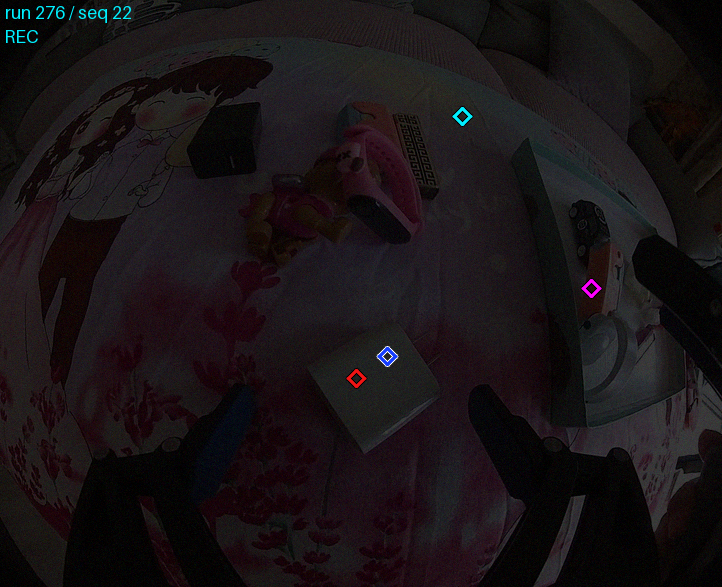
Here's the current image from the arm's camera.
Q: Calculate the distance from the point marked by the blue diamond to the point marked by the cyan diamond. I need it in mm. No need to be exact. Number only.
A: 248
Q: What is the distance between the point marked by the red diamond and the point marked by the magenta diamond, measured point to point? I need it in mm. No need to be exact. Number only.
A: 177
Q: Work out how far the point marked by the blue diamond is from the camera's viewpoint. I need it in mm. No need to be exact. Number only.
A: 108
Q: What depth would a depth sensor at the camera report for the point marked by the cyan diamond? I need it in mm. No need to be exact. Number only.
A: 209
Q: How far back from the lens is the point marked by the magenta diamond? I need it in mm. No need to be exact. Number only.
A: 146
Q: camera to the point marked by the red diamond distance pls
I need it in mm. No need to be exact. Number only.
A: 103
